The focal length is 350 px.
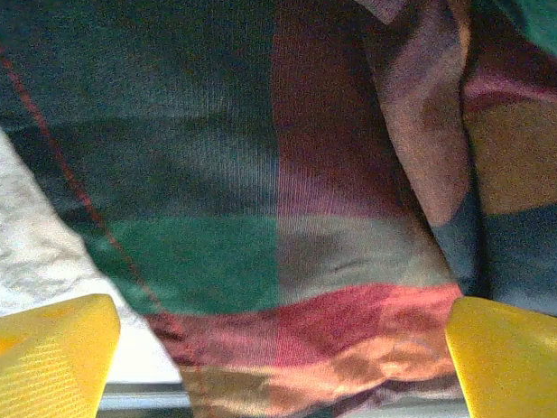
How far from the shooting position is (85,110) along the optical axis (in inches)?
3.40

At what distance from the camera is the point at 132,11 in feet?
0.26

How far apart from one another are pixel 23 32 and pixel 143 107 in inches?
1.11

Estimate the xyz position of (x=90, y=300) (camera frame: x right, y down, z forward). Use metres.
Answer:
(-0.046, 0.022, 0.086)

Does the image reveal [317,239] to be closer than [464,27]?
No

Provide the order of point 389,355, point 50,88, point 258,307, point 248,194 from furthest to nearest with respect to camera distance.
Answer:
point 389,355, point 258,307, point 248,194, point 50,88

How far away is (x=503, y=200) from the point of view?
0.393 ft

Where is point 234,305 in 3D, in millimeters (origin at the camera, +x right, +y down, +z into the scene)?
(-16, 35, 129)

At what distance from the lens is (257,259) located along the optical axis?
123 mm

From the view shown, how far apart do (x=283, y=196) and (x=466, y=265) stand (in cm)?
8.7

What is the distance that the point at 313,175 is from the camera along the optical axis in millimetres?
112

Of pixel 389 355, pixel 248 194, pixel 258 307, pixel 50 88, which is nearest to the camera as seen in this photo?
pixel 50 88

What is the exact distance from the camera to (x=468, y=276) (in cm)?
14.9

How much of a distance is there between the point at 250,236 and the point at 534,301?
10.9cm

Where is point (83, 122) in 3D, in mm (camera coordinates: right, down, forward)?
(-49, -22, 87)

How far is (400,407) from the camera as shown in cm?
24.2

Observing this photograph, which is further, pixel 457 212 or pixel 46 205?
pixel 457 212

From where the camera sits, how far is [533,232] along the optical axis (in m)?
0.12

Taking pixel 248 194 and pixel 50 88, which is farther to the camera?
pixel 248 194

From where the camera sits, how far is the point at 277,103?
0.10 meters

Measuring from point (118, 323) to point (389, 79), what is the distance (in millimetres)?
102
